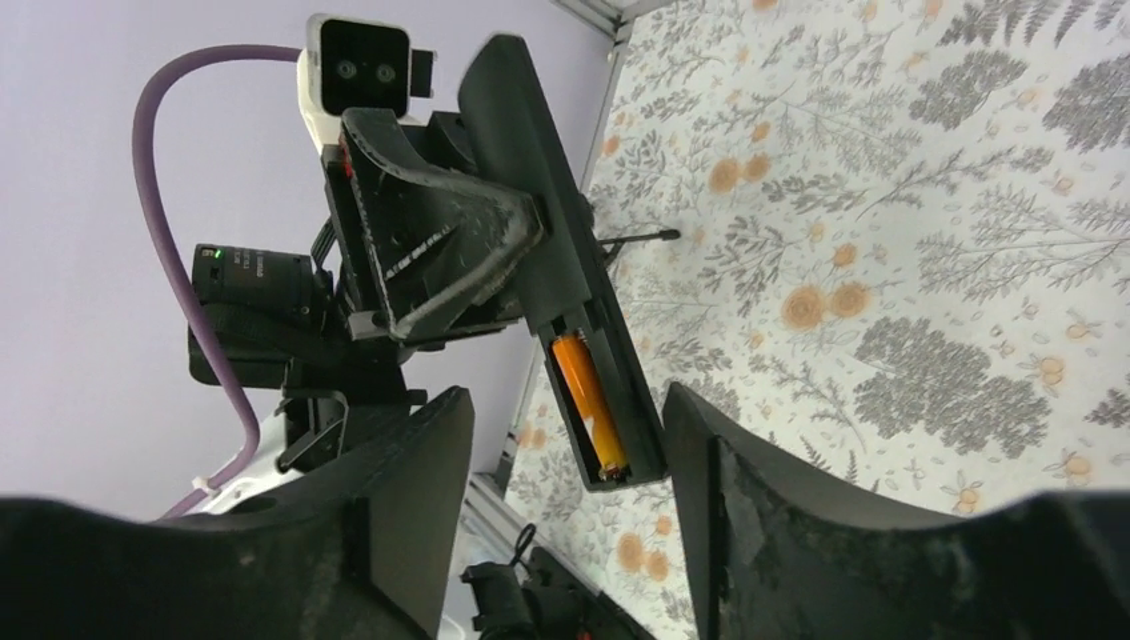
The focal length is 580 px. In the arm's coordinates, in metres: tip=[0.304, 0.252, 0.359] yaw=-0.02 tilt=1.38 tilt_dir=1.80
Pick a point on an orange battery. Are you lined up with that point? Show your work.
Orange battery: at (570, 350)
Where the gripper would land, going straight down: (635, 411)
Offset right in the picture ~ -0.016 m
Offset up in the picture ~ 0.022 m
Picture right, in the arm's axes = (cos(yaw), sin(yaw)) = (cos(-0.02), sin(-0.02)) = (1.000, -0.020)
Picture up, in the arm's axes = (-sin(yaw), cos(yaw)) = (0.020, 1.000)
Move = offset right * picture right + offset up * picture up = -0.016 * (1.000, -0.020) + 0.022 * (0.020, 1.000) = (-0.016, 0.022) m
Target = tip + move = (0.304, 0.252) + (-0.016, 0.022) = (0.288, 0.274) m
Length of the move = sqrt((-0.016)**2 + 0.022**2) = 0.027 m
Lined up (within 0.02 m)? 0.027 >= 0.02, so no
